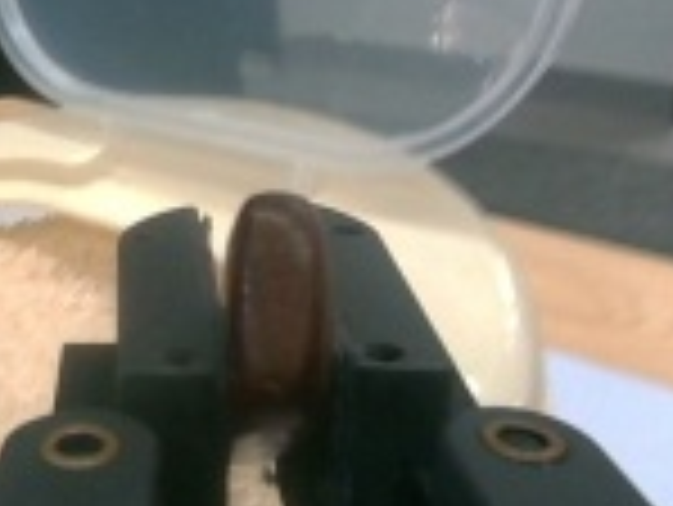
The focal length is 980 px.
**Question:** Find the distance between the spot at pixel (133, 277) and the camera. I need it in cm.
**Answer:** About 9.5 cm from the camera.

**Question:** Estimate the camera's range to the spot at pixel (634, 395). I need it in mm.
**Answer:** Looks like 385 mm.

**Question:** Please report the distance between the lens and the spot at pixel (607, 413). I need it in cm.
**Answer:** 37.7 cm, roughly.

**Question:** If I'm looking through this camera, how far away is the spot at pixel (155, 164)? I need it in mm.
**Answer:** That's 243 mm.

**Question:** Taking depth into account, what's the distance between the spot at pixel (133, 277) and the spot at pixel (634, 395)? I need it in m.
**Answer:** The distance is about 0.320 m.

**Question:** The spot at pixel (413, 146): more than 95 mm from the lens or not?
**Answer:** yes

